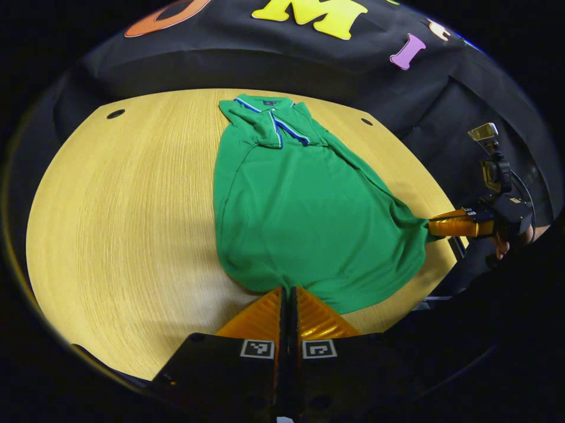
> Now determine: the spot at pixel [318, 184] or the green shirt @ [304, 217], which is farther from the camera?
Of the spot at pixel [318, 184] and the green shirt @ [304, 217], the camera is farther from the spot at pixel [318, 184].
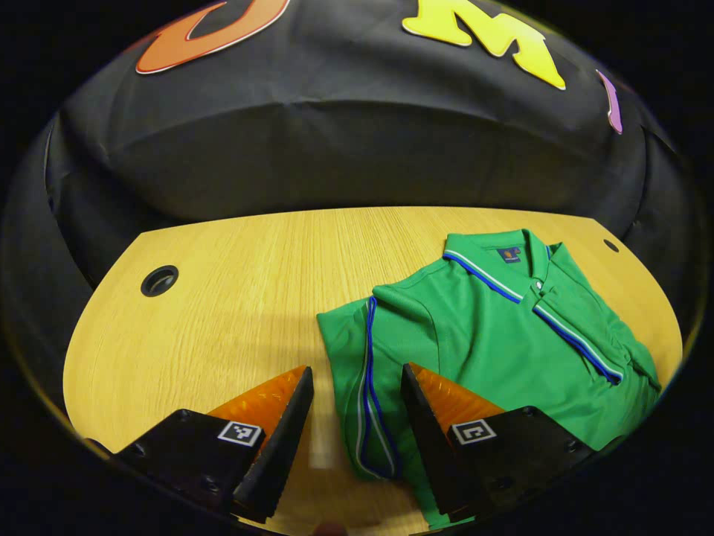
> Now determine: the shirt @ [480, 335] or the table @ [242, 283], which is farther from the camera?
Of the shirt @ [480, 335] and the table @ [242, 283], the camera is farther from the table.
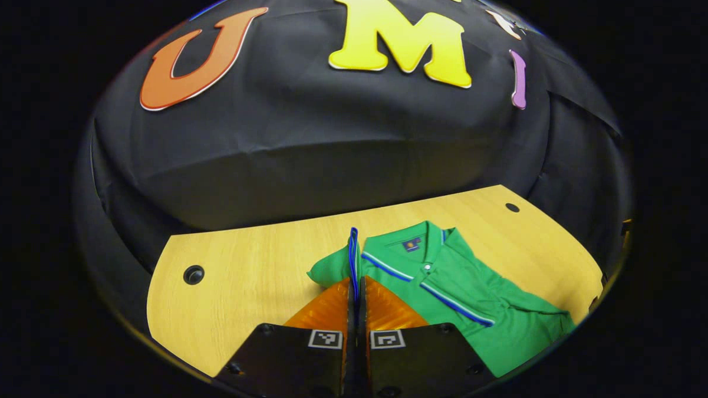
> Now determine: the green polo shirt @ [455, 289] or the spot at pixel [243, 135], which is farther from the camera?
Of the green polo shirt @ [455, 289] and the spot at pixel [243, 135], the camera is farther from the spot at pixel [243, 135].
